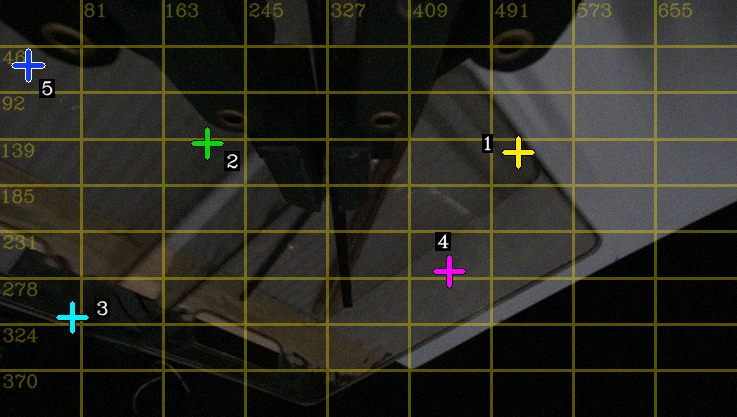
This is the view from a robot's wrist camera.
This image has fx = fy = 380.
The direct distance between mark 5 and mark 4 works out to 28.7 cm.
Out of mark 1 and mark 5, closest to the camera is mark 5.
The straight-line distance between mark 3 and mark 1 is 30.3 cm.
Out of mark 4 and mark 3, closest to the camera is mark 3.
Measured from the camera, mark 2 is 23.6 cm away.
